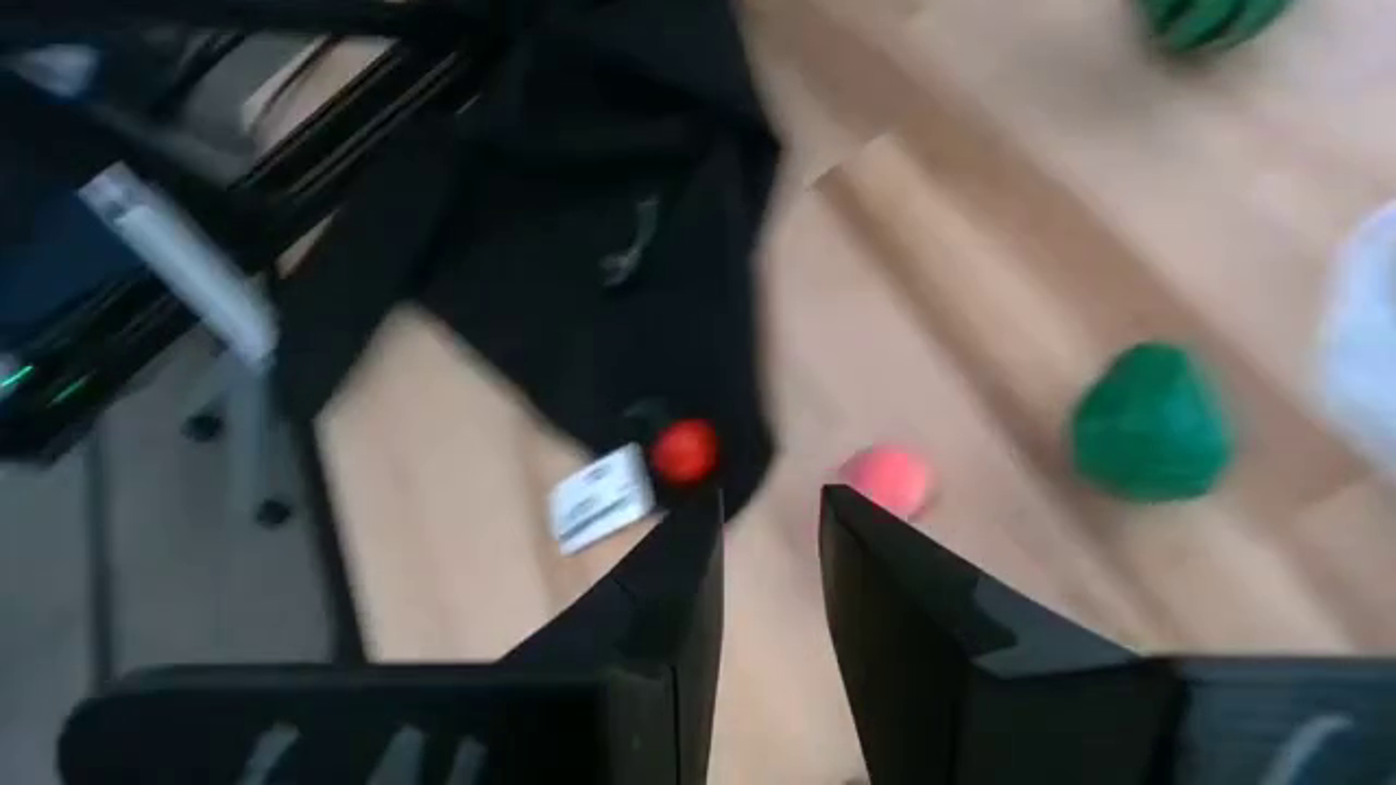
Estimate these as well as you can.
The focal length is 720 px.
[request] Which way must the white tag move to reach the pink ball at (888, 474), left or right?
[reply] right
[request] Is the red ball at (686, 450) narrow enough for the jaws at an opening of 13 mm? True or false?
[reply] false
